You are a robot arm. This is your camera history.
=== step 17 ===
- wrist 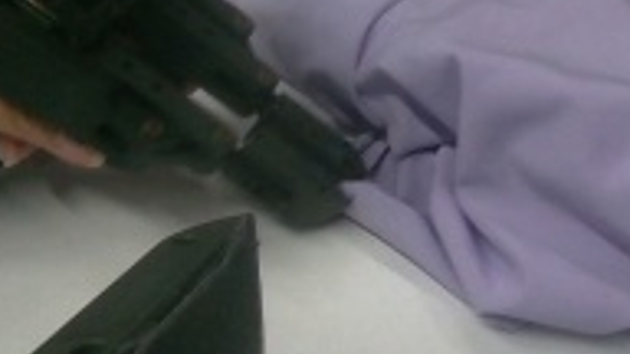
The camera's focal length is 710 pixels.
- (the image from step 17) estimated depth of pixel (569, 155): 20.1 centimeters
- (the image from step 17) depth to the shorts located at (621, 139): 19.5 centimeters
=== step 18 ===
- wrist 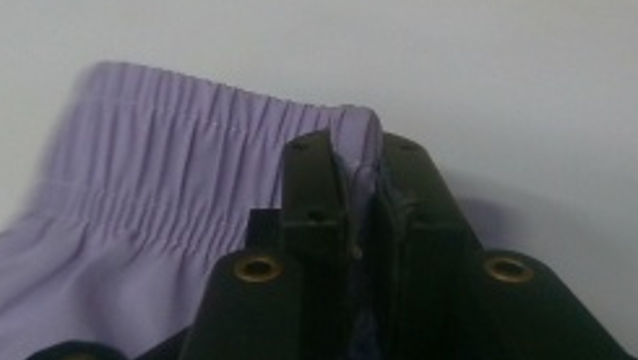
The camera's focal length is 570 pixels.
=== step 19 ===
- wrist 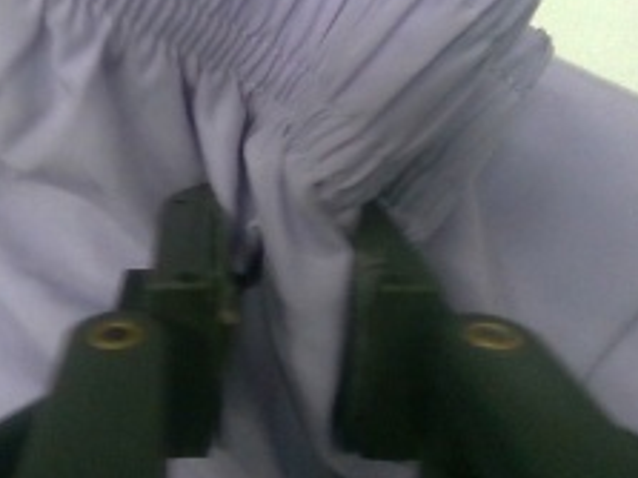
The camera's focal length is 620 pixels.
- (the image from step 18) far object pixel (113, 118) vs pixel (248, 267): pixel (113, 118)
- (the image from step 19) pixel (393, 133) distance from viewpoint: 9.2 centimeters
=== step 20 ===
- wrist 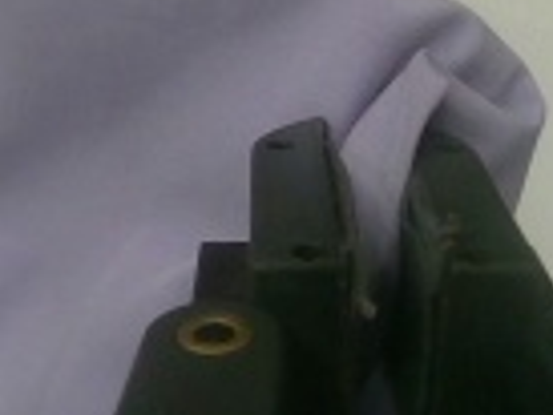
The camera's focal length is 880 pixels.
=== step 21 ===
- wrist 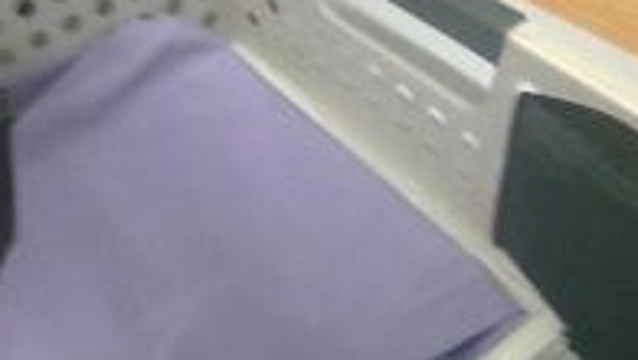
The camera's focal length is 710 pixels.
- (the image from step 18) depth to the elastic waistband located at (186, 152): 17.2 centimeters
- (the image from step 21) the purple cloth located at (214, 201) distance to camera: 25.3 centimeters
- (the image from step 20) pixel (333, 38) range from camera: 11.0 centimeters
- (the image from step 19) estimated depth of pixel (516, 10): 9.3 centimeters
